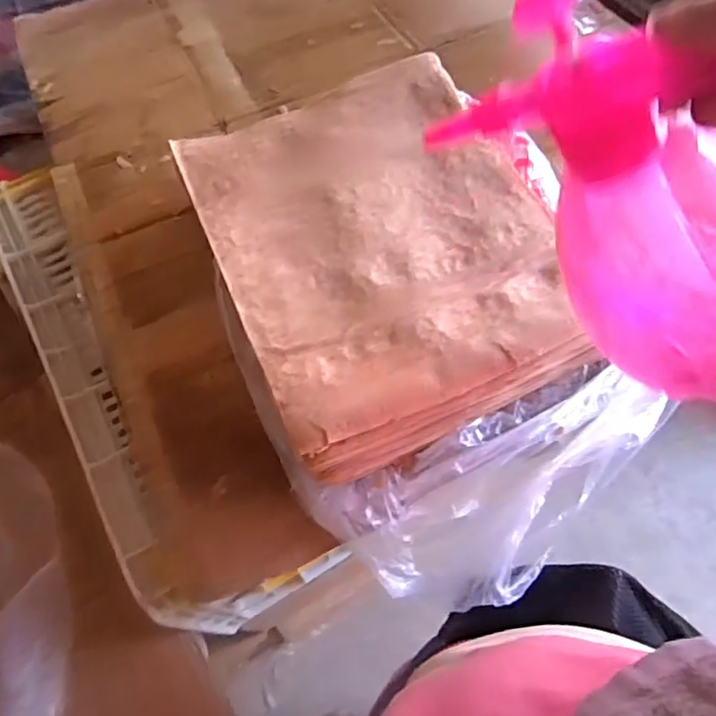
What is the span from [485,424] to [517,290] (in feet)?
0.406

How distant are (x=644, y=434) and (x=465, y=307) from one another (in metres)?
0.187

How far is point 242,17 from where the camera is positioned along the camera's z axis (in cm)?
89.8

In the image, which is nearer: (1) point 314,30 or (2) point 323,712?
(1) point 314,30

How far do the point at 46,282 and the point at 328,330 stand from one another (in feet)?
1.236

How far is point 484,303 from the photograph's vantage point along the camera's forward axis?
51.4 centimetres

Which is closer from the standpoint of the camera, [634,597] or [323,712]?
[634,597]

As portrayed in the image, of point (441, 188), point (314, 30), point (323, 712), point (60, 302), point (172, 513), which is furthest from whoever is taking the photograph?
point (323, 712)

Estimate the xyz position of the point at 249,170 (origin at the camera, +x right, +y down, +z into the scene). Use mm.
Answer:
(-114, -198, 607)

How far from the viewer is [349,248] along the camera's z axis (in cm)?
54.7

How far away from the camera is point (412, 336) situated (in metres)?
0.495

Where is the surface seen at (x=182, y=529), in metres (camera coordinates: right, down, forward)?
(-0.155, 0.151, 0.507)

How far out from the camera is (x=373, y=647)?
1.254 meters

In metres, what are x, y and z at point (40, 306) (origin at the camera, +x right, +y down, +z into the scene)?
(-0.355, -0.057, 0.644)

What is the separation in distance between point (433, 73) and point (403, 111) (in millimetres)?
63

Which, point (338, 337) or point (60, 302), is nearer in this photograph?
point (338, 337)

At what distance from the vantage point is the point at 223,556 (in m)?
0.502

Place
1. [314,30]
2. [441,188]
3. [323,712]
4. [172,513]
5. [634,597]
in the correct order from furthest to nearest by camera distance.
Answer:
[323,712]
[314,30]
[441,188]
[172,513]
[634,597]

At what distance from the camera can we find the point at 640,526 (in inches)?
58.20

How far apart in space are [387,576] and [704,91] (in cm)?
40.7

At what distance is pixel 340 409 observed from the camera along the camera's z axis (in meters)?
0.456

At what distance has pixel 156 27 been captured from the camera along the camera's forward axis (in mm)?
919

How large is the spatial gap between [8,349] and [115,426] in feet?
0.882
